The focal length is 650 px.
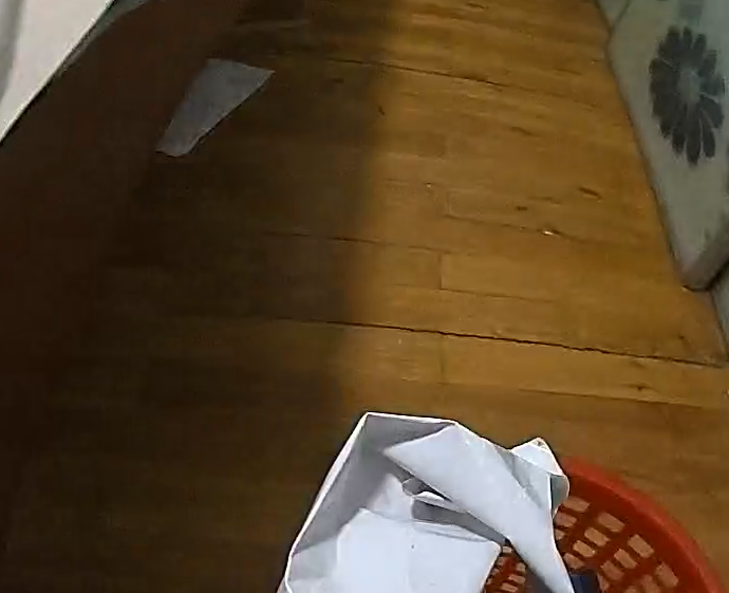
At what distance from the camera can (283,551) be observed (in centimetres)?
57.0

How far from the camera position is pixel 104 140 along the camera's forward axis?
331 millimetres

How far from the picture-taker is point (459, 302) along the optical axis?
787 millimetres

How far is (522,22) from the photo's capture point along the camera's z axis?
1.371 meters

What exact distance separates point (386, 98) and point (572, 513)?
0.833 m

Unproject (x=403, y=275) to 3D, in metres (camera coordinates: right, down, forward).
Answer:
(0.047, -0.026, 0.806)

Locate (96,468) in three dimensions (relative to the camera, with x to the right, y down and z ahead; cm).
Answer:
(-27.7, 15.4, 60.7)

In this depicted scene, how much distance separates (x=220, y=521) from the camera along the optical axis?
0.584 meters

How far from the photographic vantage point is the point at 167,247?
0.802 m

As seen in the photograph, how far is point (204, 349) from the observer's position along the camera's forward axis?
71.0cm

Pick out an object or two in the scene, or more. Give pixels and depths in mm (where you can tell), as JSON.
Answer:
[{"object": "flat paper", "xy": [215, 104], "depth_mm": 1006}, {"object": "crumpled white paper", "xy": [415, 537], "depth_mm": 107}, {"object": "red mesh basket", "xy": [658, 569]}]

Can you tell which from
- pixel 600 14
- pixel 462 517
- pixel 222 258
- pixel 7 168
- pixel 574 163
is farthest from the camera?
pixel 600 14

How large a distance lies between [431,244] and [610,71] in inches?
28.93

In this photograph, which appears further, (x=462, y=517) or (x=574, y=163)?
(x=574, y=163)

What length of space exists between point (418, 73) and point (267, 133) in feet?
1.072

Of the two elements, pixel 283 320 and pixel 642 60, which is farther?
pixel 642 60

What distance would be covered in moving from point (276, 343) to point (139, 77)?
1.343ft

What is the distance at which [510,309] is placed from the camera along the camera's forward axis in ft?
2.588
